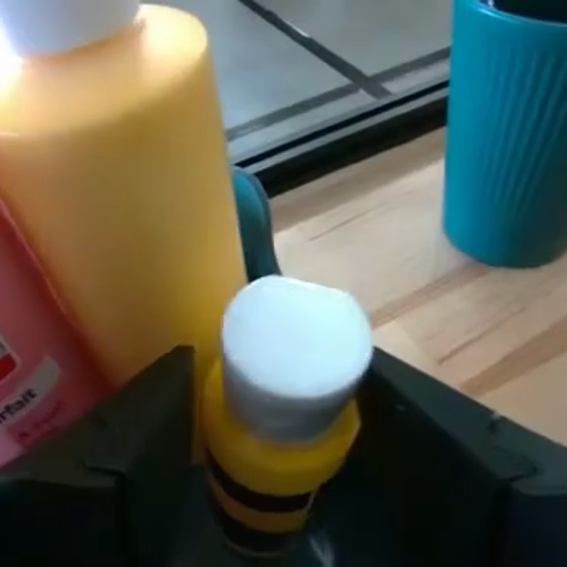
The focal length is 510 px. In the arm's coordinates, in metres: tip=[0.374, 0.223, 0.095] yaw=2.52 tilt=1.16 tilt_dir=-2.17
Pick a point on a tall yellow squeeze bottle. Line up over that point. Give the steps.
Tall yellow squeeze bottle: at (120, 188)
Where the gripper would land: (274, 376)
Offset right in the image: about -0.025 m
Offset up in the image: about 0.009 m
Image right, in the arm's axes = (cos(yaw), sin(yaw)) = (cos(2.52), sin(2.52)) = (-0.813, 0.582)
Image up, in the arm's axes = (-sin(yaw), cos(yaw)) = (-0.582, -0.813)
Move = offset right * image right + offset up * image up = -0.025 * (-0.813, 0.582) + 0.009 * (-0.582, -0.813) = (0.015, -0.022) m
New position = tip + move = (0.374, 0.223) + (0.015, -0.022) = (0.389, 0.201) m
Distance to move = sqrt(0.015^2 + (-0.022)^2) = 0.027 m
Lined up before the move (within 0.02 m)? 0.027 >= 0.02, so no
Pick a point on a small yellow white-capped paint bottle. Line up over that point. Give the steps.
Small yellow white-capped paint bottle: at (282, 413)
Where the gripper would land: (274, 376)
Offset right in the image: about 0.000 m
Offset up in the image: about -0.021 m
Image right, in the arm's axes = (cos(yaw), sin(yaw)) = (cos(2.52), sin(2.52)) = (-0.813, 0.582)
Image up, in the arm's axes = (-sin(yaw), cos(yaw)) = (-0.582, -0.813)
Move = offset right * image right + offset up * image up = 0.000 * (-0.813, 0.582) + (-0.021) * (-0.582, -0.813) = (0.012, 0.017) m
New position = tip + move = (0.374, 0.223) + (0.012, 0.017) = (0.386, 0.240) m
Distance to move = sqrt(0.012^2 + 0.017^2) = 0.021 m
Lined up before the move (within 0.02 m)? 0.021 >= 0.02, so no
